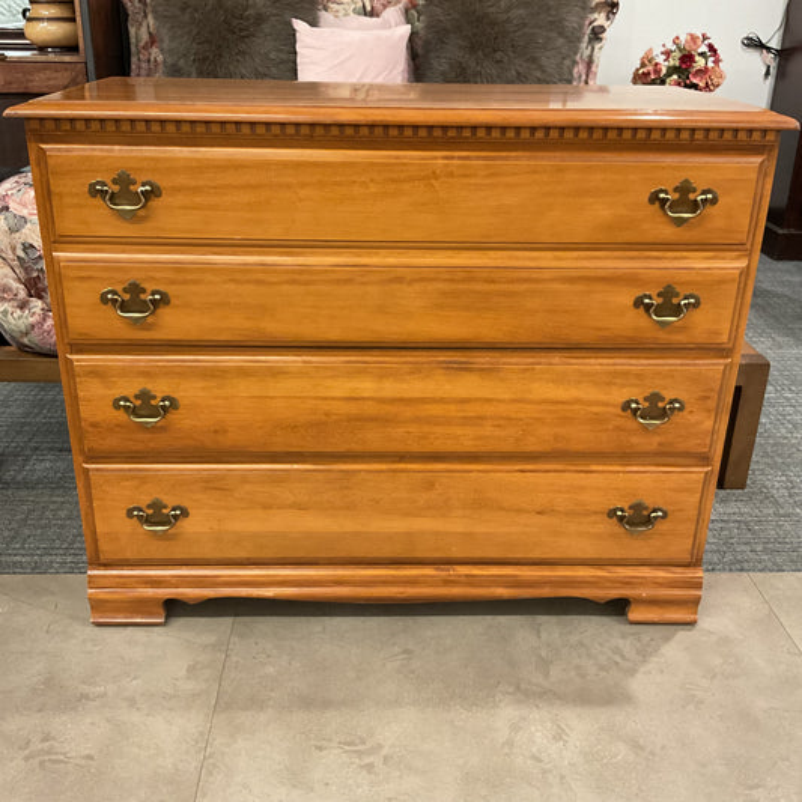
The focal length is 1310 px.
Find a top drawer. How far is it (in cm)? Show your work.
Pixel: (405, 193)
Edges: (50, 187), (754, 193)
Span in the image = sqrt((754 - 50)^2 + (193 - 187)^2) = 704 px
True span ≈ 106.5 cm
Depth = focal length * true span / span in the image = 1310 * 106.5 / 704 = 198.2 cm
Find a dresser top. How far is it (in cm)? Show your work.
Pixel: (399, 103)
Edges: (14, 109), (796, 127)
Span in the image = sqrt((796 - 14)^2 + (127 - 109)^2) = 782 px
True span ≈ 118.3 cm
Depth = focal length * true span / span in the image = 1310 * 118.3 / 782 = 198.2 cm
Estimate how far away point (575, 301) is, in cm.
204.8
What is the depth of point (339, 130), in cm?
193.9
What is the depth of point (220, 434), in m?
2.128
